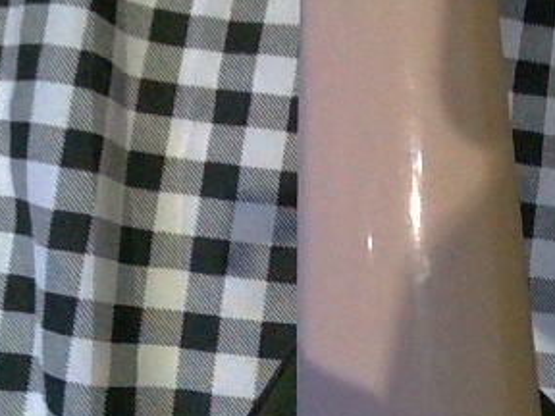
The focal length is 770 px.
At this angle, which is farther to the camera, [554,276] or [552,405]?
[554,276]

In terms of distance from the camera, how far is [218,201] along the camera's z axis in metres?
0.208

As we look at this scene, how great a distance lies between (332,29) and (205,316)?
0.449ft

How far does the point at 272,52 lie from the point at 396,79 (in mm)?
139

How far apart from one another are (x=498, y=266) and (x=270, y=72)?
14.6 cm

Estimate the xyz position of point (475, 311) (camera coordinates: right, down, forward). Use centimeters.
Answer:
(1.8, 1.0, 7.1)

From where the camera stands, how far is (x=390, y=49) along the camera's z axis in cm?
7.6

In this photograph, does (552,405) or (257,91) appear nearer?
(552,405)

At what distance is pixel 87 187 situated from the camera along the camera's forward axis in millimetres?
193

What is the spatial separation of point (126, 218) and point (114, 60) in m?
0.041

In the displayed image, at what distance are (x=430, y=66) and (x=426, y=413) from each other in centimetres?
3.3

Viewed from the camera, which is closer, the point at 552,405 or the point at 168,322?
the point at 552,405

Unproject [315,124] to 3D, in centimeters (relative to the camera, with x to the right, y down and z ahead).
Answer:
(0.4, -0.9, 8.0)

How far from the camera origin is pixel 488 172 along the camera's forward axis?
7.5cm

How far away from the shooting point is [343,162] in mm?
76

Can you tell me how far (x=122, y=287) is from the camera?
0.658ft

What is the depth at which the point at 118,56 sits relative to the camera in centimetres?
20.3

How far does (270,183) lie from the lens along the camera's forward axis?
20.8 centimetres

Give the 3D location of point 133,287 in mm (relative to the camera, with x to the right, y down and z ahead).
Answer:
(-37, 21, 204)

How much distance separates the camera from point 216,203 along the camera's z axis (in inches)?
8.18
